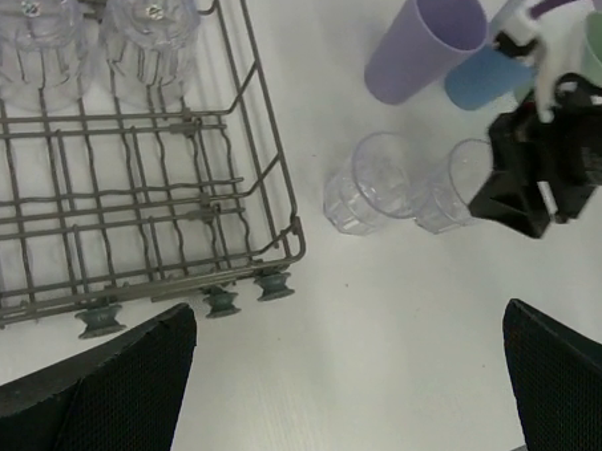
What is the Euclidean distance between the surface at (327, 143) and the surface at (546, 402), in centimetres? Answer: 46.1 cm.
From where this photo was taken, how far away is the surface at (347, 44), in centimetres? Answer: 59.8 cm.
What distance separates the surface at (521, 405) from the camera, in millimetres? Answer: 124 mm.
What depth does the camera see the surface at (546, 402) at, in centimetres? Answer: 10.5 cm.
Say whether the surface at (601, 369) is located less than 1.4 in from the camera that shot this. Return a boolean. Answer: False
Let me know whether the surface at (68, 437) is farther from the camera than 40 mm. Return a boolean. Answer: True
